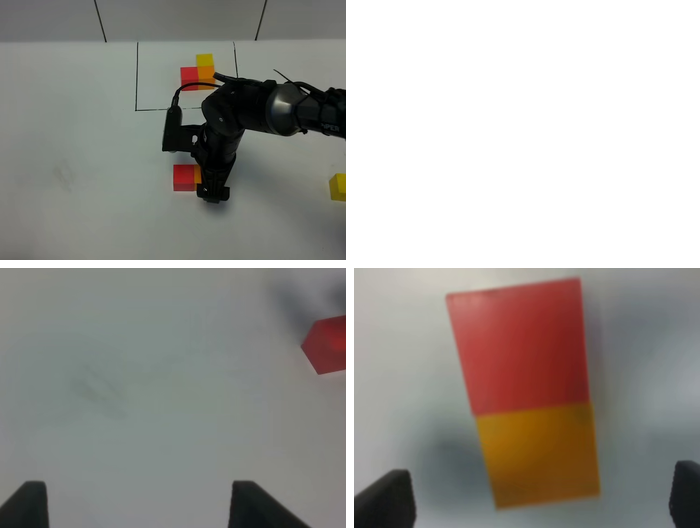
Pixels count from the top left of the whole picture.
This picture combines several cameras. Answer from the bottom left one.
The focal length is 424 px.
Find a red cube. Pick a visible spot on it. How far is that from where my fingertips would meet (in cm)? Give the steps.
Where the fingertips would meet: pixel (142, 495), depth ≈ 12.4 cm
Red cube: pixel (330, 343), depth ≈ 41.2 cm
Ahead = object depth - fingertip depth = 41.2 - 12.4 = 28.8 cm
Right of the fingertips ≈ 18.8 cm
Down from the fingertips ≈ -7.6 cm
Straight-line distance = √(ahead² + right² + down²) = √(28.8² + 18.8² + (-7.6)²) = 35.2 cm
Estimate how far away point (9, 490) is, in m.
0.36
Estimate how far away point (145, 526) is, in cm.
34.5
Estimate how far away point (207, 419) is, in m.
0.41
